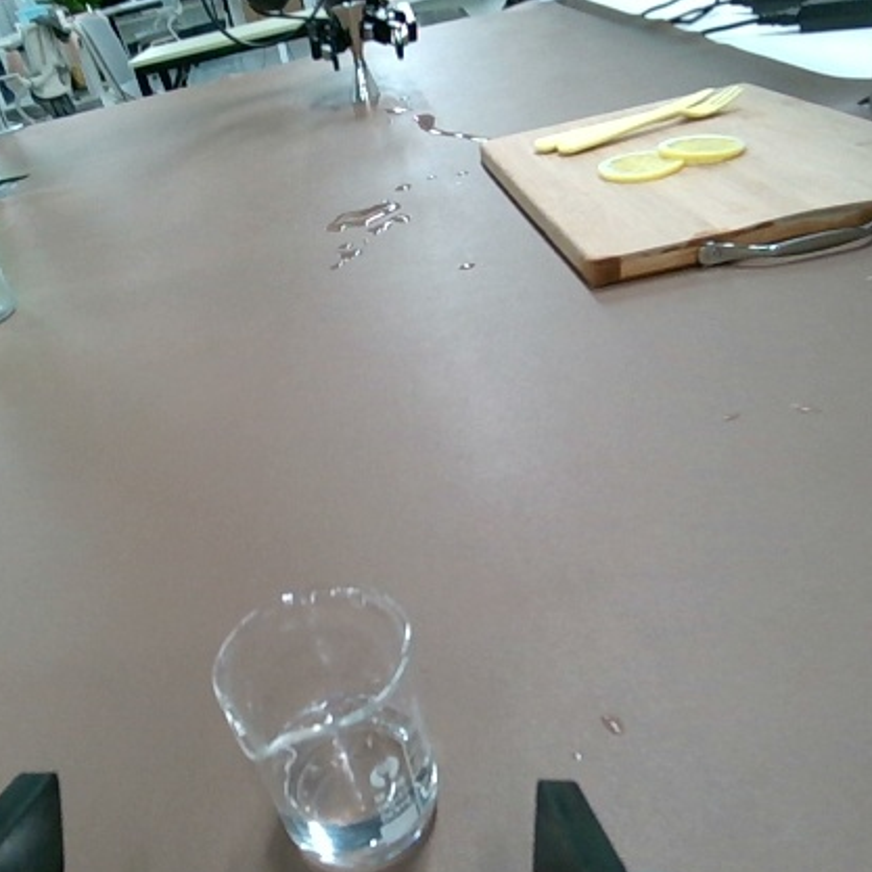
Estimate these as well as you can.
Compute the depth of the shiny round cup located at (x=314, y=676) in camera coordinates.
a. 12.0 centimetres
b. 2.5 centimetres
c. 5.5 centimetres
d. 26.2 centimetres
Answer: d
